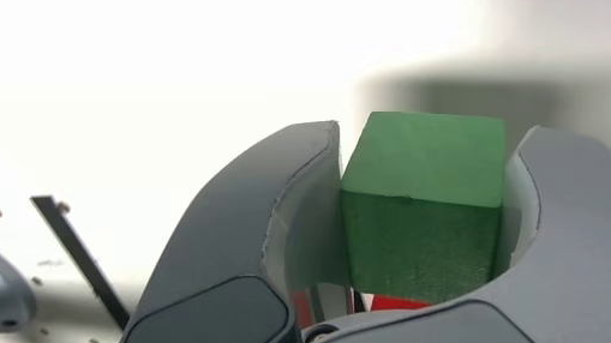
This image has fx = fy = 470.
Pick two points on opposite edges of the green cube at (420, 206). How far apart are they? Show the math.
Real size ≈ 5.0 cm
Opposite edges: (414, 300), (428, 113)
Apparent size = √((428 − 414)² + (300 − 113)²) = 188 px
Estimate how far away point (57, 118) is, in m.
0.260
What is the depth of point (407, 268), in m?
0.117
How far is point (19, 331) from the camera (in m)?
0.411
